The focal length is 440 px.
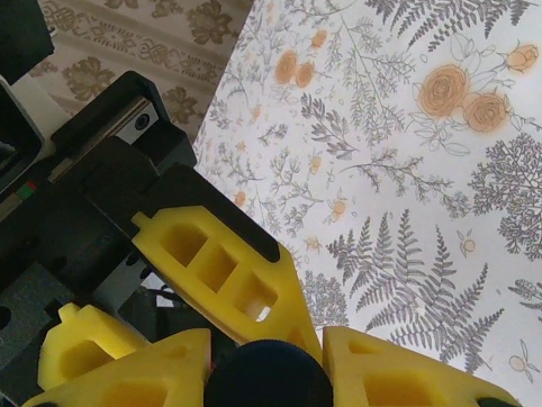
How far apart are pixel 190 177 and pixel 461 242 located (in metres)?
0.233

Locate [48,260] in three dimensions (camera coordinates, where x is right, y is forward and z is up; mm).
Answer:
(-64, 125, -16)

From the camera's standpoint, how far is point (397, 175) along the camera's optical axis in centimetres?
34.8

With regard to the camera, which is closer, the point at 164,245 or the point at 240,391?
the point at 240,391

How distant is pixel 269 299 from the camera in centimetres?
12.2

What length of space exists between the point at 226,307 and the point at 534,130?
24.3 centimetres

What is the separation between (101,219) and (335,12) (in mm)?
384

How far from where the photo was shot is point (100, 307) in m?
0.153

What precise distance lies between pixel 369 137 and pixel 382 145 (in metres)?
0.018

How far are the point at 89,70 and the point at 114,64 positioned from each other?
3.5cm

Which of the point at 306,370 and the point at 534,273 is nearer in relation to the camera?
the point at 306,370

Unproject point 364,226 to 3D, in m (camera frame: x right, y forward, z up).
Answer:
(0.077, 0.367, -0.019)

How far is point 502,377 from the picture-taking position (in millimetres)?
264

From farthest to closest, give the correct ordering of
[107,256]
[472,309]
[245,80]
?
[245,80] → [472,309] → [107,256]

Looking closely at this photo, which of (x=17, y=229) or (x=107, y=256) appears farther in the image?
(x=107, y=256)

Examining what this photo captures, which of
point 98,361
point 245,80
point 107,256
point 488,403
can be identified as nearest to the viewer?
point 488,403

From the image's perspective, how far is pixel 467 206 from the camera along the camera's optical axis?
297 mm

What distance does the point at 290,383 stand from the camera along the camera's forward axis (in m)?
0.082

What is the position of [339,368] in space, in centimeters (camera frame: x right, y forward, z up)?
(1.1, 7.6, -2.8)

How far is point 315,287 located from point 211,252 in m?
0.298

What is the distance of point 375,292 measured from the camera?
1.143 feet

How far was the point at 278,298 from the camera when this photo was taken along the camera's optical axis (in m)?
0.117

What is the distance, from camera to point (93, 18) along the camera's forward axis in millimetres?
578
